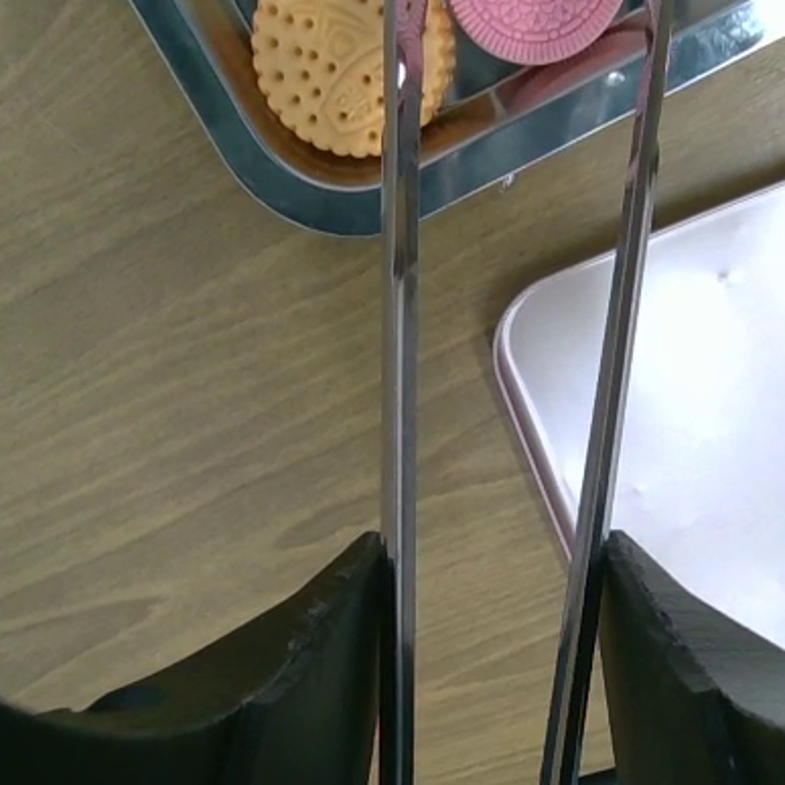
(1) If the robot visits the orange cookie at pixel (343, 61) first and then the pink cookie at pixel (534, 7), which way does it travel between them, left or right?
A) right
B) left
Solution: A)
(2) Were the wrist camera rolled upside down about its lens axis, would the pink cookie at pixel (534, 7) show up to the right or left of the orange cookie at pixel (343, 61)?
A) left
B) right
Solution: A)
